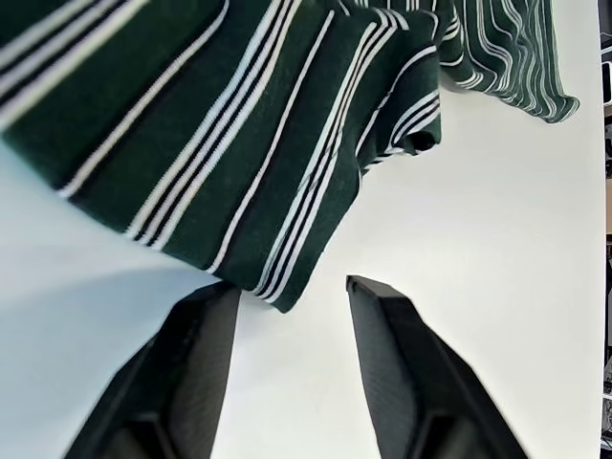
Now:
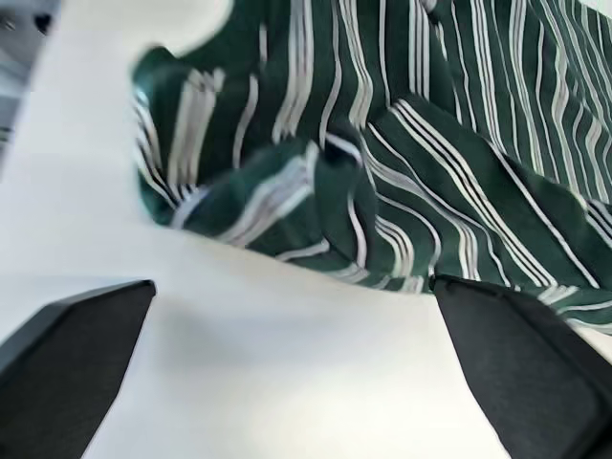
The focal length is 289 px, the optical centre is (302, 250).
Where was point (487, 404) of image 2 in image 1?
on the gripper
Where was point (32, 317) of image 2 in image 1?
on the gripper
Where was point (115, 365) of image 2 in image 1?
on the gripper
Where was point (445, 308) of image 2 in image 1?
on the gripper
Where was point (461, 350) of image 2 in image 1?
on the gripper
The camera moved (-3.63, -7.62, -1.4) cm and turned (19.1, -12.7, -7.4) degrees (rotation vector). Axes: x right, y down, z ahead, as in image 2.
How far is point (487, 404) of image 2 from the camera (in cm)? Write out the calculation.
In image 1: it moves with the camera, so can't triangulate
Depth ≈ 7.0 cm
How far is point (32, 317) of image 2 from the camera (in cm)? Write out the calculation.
In image 1: it moves with the camera, so can't triangulate
Depth ≈ 6.0 cm
